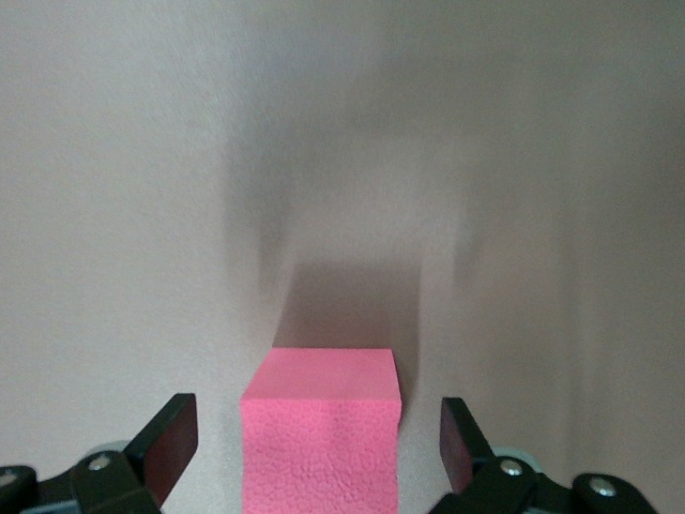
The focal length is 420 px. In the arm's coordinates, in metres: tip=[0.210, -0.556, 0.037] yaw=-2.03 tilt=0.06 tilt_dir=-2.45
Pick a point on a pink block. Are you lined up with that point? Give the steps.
Pink block: at (319, 407)
Going straight down, the gripper lands at: (319, 418)
Gap right in the picture ≈ 0.000 m
Gap up in the picture ≈ 0.009 m
Picture right, in the arm's axes = (cos(yaw), sin(yaw)) = (cos(-2.03), sin(-2.03)) = (-0.443, -0.896)
Picture up, in the arm's axes = (-sin(yaw), cos(yaw)) = (0.896, -0.443)
Move = gap right · picture right + gap up · picture up = 0.000 · (-0.443, -0.896) + 0.009 · (0.896, -0.443) = (0.008, -0.004) m
Target = tip + move = (0.210, -0.556) + (0.008, -0.004) = (0.218, -0.560) m
Distance to move = √(0.008² + (-0.004)²) = 0.009 m
Lined up (within 0.02 m)? 0.009 < 0.02, so yes
